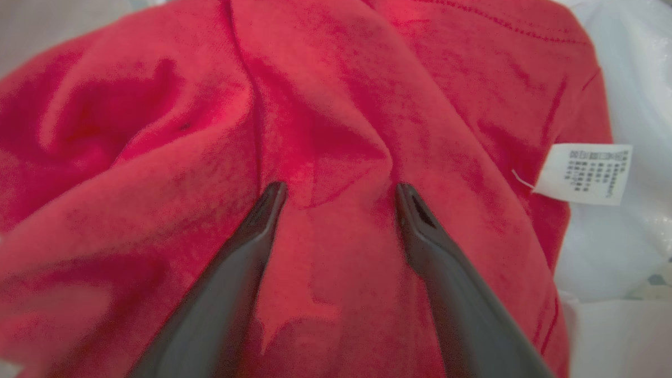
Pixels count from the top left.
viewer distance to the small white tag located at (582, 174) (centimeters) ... 10
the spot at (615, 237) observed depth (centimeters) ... 11
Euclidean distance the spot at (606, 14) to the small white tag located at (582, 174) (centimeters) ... 8
